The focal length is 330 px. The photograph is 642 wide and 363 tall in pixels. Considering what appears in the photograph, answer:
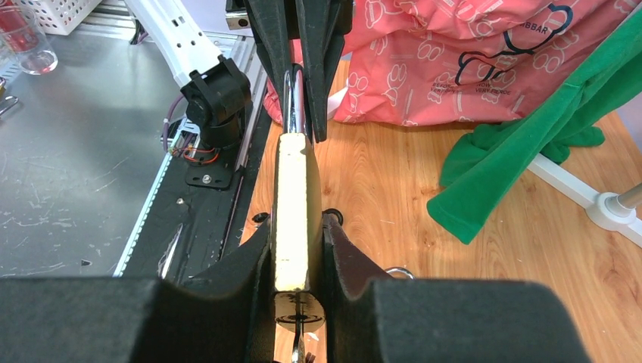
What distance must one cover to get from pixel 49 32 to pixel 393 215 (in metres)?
0.795

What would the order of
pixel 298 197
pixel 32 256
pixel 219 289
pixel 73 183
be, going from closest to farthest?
pixel 219 289
pixel 298 197
pixel 32 256
pixel 73 183

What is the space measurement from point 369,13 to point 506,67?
0.782 ft

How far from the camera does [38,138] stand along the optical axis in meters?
0.537

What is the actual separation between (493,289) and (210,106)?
447mm

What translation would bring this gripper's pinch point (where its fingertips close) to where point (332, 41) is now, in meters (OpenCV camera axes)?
(0.015, -0.101, 0.043)

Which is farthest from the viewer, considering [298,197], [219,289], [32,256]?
[32,256]

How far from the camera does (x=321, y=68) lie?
6.03 inches

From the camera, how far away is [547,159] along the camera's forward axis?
564 mm

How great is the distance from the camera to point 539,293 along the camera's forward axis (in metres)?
0.033

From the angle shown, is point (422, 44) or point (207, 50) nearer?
point (207, 50)

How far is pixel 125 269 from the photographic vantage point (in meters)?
0.426

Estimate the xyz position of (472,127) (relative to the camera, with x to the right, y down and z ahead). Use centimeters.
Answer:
(29.6, -10.0, 62.1)

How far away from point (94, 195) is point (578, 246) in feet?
2.421

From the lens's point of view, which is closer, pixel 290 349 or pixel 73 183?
pixel 290 349

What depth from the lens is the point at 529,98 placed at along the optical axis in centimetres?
55.5

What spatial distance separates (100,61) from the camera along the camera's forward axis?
2.150ft

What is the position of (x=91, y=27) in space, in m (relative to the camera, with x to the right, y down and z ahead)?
(-0.502, -0.337, 0.714)

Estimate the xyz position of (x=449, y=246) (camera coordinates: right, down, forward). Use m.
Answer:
(0.194, 0.099, 0.480)

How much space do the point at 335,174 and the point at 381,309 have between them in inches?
19.92

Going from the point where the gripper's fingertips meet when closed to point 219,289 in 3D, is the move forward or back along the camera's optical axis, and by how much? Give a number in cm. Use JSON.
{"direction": "back", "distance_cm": 8.2}

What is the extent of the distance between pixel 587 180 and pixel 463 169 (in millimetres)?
252

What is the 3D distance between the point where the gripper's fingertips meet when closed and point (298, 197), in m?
0.051

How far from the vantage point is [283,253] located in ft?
0.297

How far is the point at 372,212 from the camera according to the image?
50.4cm

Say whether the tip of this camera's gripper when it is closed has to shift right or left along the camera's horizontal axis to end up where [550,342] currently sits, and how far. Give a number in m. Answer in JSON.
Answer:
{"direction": "right", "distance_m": 0.028}
